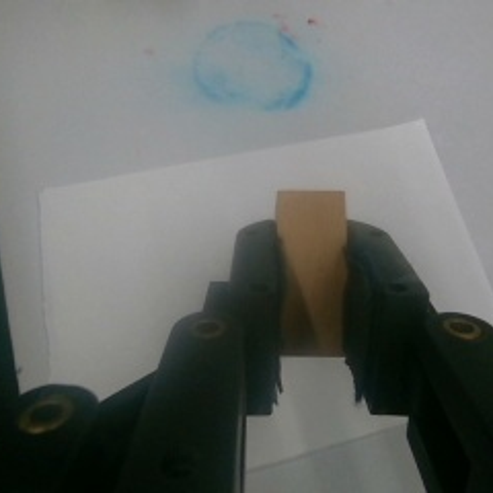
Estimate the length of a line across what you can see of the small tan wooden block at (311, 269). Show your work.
Physical size ≈ 3.7 cm
Opposite edges: (311, 192), (311, 354)
Size in pixels = 354 − 192 = 162 px
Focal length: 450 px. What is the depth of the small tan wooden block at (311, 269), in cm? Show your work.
Depth = focal length × physical size / size in pixels = 450 × 3.7 / 162 = 10.3 cm
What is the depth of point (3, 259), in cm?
14.9
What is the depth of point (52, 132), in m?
0.166
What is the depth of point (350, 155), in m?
0.173
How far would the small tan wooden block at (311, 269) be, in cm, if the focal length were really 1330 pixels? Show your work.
Depth = focal length × physical size / size in pixels = 1330 × 3.7 / 162 = 30.4 cm
